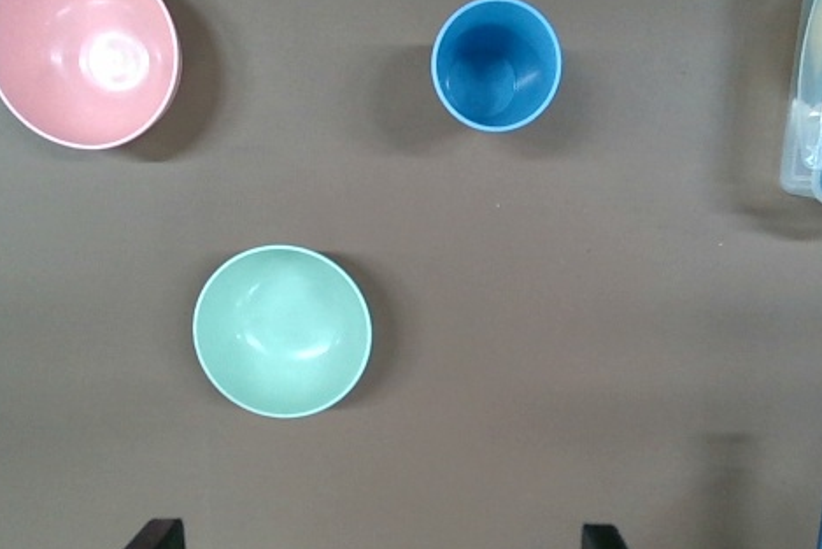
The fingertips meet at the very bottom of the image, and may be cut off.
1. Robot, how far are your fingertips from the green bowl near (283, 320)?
approximately 41.8 centimetres
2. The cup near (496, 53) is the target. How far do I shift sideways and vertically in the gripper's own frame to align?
6.2 centimetres to the right, 19.9 centimetres up
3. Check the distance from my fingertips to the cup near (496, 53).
approximately 43.2 centimetres
